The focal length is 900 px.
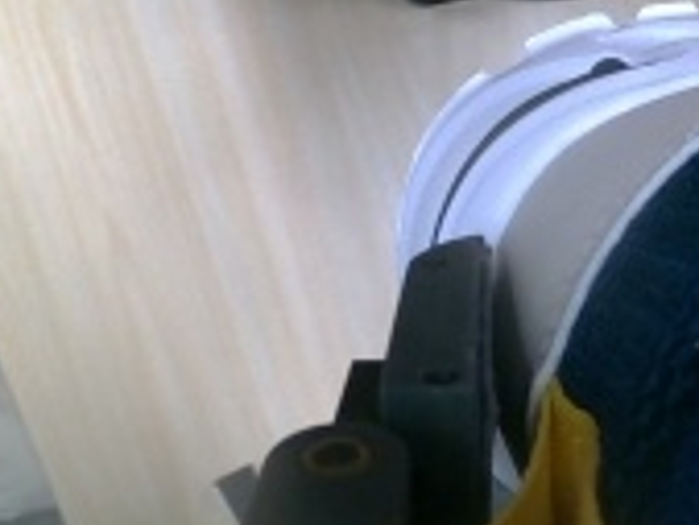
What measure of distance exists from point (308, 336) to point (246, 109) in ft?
0.389

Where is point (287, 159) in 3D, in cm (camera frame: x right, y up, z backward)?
(-2.8, 5.1, -45.3)

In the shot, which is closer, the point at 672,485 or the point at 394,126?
the point at 672,485

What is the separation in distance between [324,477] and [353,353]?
40.7 cm

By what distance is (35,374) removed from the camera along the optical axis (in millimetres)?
464

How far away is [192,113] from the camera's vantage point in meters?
0.444

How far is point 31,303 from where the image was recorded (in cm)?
45.6

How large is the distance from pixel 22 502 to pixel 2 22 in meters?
0.256

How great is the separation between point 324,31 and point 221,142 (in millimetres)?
73

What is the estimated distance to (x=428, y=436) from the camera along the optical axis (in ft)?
0.262

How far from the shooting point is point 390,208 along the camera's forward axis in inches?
18.22

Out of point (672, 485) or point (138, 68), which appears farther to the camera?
point (138, 68)

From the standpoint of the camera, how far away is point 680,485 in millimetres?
67

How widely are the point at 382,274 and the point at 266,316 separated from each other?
0.062 meters

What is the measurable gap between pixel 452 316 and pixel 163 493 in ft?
1.379

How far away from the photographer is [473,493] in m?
0.079

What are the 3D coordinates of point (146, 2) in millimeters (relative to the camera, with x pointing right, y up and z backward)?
(-90, 119, -432)

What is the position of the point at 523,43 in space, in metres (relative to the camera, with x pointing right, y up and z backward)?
(0.089, 0.112, -0.450)

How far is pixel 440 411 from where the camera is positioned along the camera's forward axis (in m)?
0.080

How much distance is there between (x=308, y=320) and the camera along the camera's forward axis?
47.1cm
